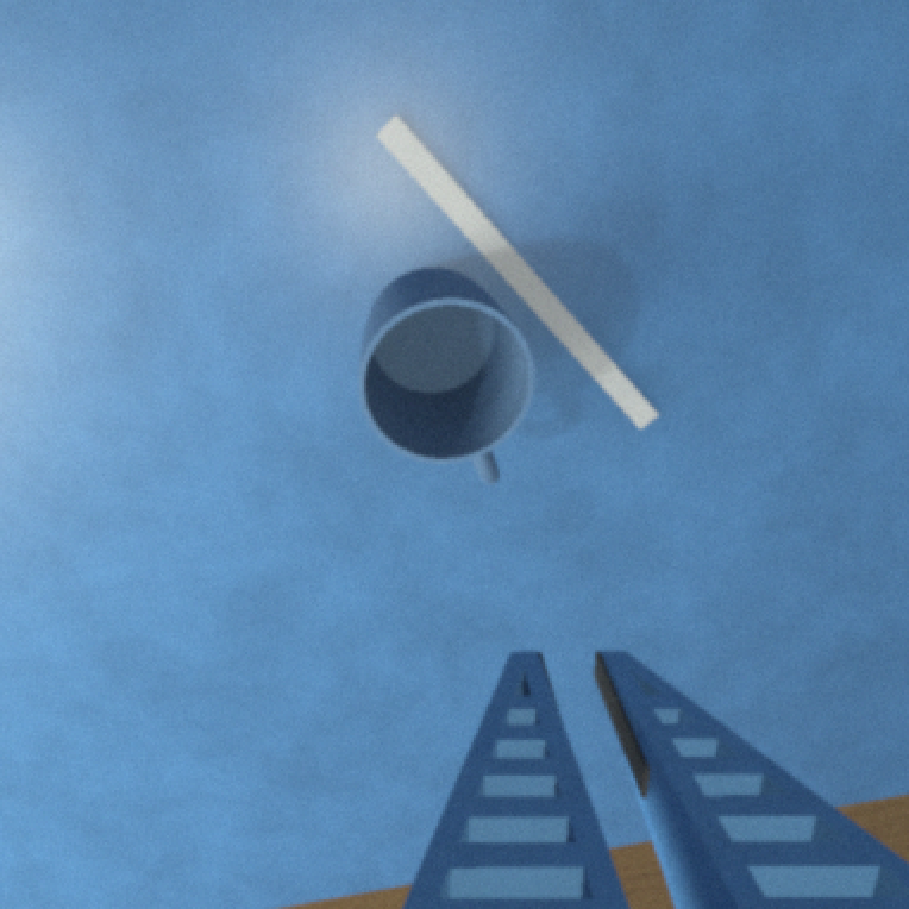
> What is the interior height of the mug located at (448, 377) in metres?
0.071
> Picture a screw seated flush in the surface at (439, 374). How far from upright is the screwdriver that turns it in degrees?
0
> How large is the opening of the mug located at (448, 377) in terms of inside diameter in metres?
0.075
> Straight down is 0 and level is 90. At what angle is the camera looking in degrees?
29
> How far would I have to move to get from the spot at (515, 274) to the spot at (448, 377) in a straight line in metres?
0.065
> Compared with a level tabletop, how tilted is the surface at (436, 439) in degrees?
88
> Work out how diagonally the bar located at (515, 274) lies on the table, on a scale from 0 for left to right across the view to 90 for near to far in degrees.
48
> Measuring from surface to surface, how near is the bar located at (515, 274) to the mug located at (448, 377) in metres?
0.012
